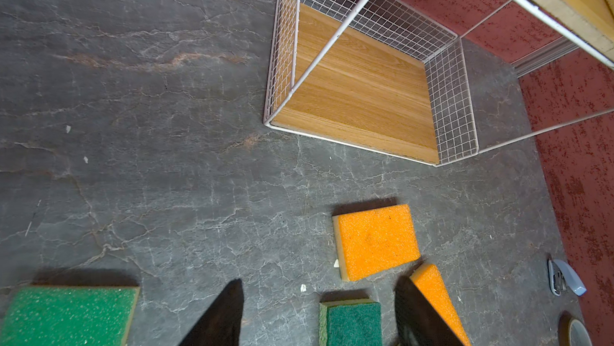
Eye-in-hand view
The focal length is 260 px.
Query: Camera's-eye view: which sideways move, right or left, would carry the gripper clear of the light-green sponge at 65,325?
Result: right
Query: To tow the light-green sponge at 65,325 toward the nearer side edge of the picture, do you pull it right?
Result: no
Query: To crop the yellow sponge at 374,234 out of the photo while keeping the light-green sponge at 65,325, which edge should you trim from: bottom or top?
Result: top
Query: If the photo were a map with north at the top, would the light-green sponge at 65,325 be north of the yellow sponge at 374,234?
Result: no
